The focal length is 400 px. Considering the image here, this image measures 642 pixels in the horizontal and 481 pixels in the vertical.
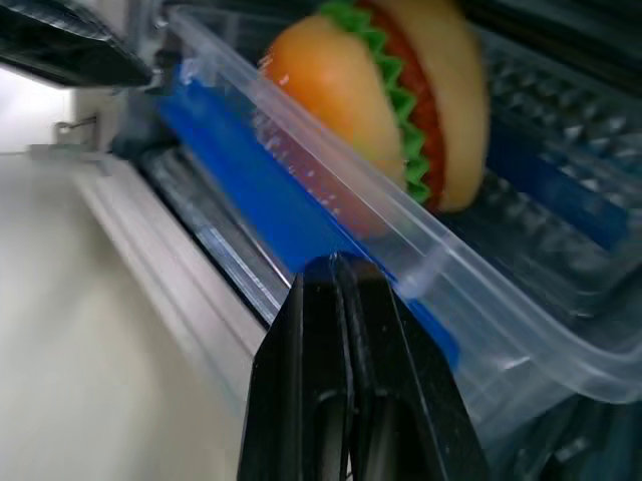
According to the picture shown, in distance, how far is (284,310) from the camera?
7.4cm

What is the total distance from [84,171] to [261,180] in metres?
0.12

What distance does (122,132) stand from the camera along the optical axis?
0.20 metres

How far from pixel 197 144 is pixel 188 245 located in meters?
0.04

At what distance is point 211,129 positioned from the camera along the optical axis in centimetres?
15.8

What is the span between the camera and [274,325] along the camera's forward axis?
2.85 inches

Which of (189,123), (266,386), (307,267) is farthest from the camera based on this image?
(189,123)

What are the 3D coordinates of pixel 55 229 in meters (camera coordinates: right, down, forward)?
(-0.138, -0.005, 0.209)

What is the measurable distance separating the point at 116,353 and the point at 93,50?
0.397ft

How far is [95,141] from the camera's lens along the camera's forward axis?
0.672 feet

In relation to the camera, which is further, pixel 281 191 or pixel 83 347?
pixel 83 347

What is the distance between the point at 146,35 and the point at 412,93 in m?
0.12

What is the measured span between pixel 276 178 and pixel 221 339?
64 mm

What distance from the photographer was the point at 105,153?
20.9 centimetres

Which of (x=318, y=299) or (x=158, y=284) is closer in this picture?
(x=318, y=299)

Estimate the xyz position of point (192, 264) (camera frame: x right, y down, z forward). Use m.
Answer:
(-0.053, 0.011, 0.169)

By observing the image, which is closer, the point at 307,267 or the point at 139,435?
the point at 307,267

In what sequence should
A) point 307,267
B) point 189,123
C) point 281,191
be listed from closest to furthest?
1. point 307,267
2. point 281,191
3. point 189,123

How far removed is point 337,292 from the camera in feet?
0.24

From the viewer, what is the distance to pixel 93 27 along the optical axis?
0.13 metres

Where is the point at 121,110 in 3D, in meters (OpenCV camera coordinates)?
(-0.097, -0.064, 0.196)

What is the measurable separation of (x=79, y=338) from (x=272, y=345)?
14.6 centimetres

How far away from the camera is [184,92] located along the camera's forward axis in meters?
0.17
